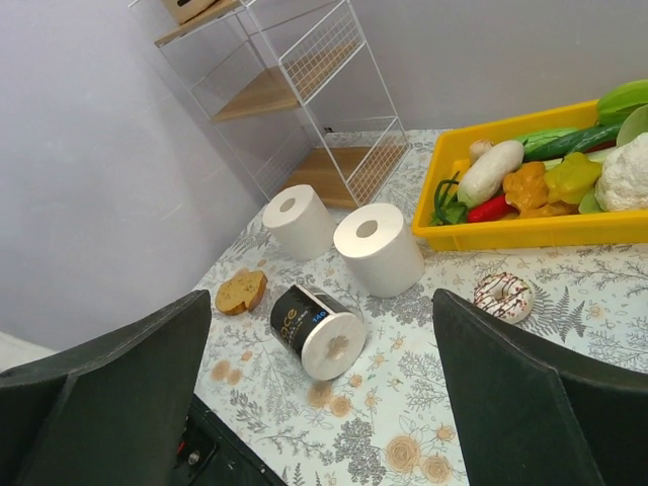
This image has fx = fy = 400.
In this view, is the white donut located to the right of the fingertips? Format: JSON
Answer: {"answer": true}
For a robot that picked up the white donut, which way would it carry it to reach the white roll at [375, 242], left or right in the frame? Format: JSON
Answer: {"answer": "left"}
Ignoring left and right, is the white roll at [375, 242] up or down from the carried roll at [318, 329] in the picture? Format: JSON
Answer: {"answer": "up"}
If the gripper moves 0.09 metres forward, will its fingertips overshoot the white donut? Format: JSON
Answer: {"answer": false}
Taking the white donut as reference, does the carried roll at [318, 329] lie to the right or left of it in the picture? Format: JSON
Answer: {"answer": "left"}
